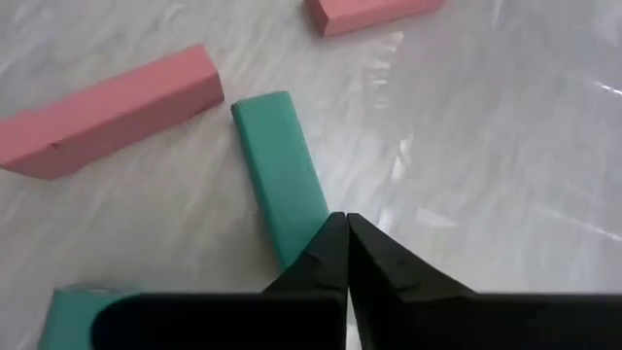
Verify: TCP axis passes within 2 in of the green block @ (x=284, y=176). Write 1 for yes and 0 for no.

1

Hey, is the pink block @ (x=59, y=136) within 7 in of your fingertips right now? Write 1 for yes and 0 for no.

1

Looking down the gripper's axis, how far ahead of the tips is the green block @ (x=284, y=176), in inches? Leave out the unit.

0.5

